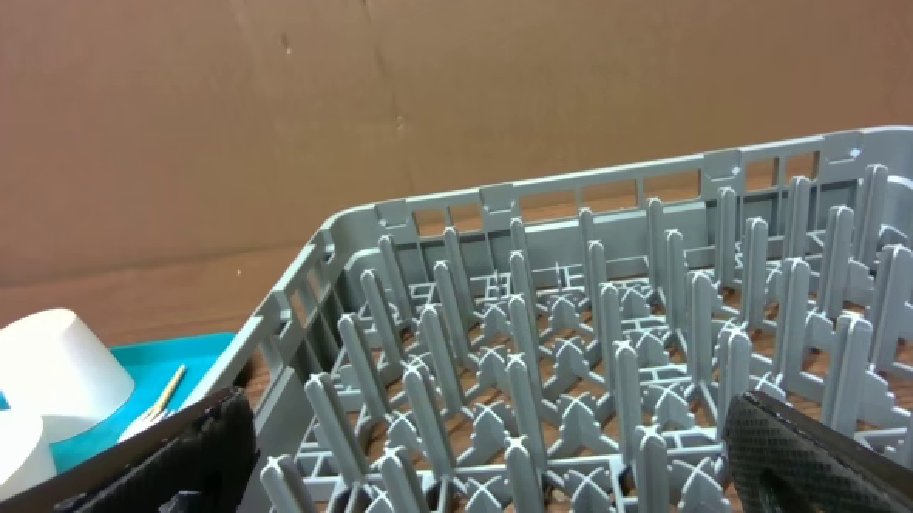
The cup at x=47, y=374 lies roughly 0.438 m from the fingertips.
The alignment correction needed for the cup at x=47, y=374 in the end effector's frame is 0.333 m left and 0.180 m down.
